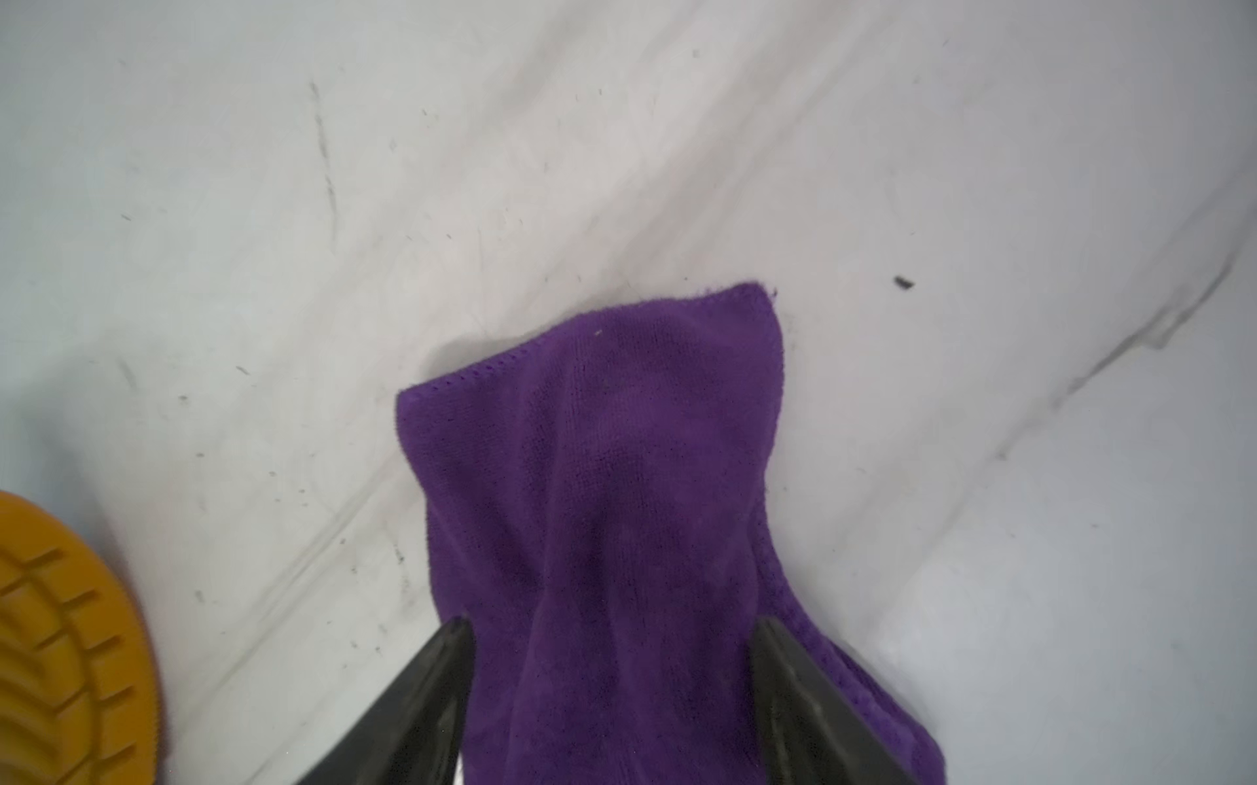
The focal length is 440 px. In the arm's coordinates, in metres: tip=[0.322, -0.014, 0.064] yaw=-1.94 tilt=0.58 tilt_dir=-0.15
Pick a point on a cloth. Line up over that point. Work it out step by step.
Cloth: at (611, 509)
Where the gripper would land: (636, 576)
Gap right in the picture ≈ -0.002 m
Gap up in the picture ≈ 0.025 m
Picture right, in the arm's axes = (cos(yaw), sin(yaw)) = (cos(-1.94), sin(-1.94)) = (-0.361, -0.933)
Picture up, in the arm's axes = (-sin(yaw), cos(yaw)) = (0.933, -0.361)
Move = gap right × picture right + gap up × picture up = -0.002 × (-0.361, -0.933) + 0.025 × (0.933, -0.361) = (0.024, -0.007) m
Goal = tip + move = (0.322, -0.014) + (0.024, -0.007) = (0.346, -0.021) m
Distance to move = √(0.024² + (-0.007)²) = 0.025 m
Lined up before moving (within 0.02 m)? 0.025 ≥ 0.02, so no
